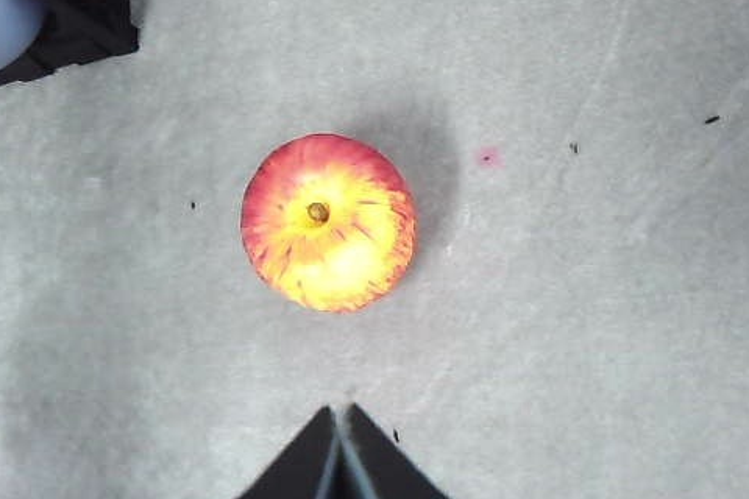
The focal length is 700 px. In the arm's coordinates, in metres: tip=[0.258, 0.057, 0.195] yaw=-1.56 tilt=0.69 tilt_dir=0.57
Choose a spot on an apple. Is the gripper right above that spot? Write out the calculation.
Apple: at (328, 220)
Spot straight below the gripper: (512, 429)
Offset right in the picture ≈ -0.058 m
Offset up in the picture ≈ 0.081 m
Picture right, in the arm's axes = (cos(yaw), sin(yaw)) = (cos(-1.56), sin(-1.56)) = (0.011, -1.000)
Picture up, in the arm's axes = (-sin(yaw), cos(yaw)) = (1.000, 0.011)
Move = offset right × picture right + offset up × picture up = -0.058 × (0.011, -1.000) + 0.081 × (1.000, 0.011) = (0.080, 0.059) m
Goal = tip + move = (0.258, 0.057) + (0.080, 0.059) = (0.338, 0.116) m
Distance to move = √(0.080² + 0.059²) = 0.099 m
Lined up (within 0.02 m)? 0.099 ≥ 0.02, so no
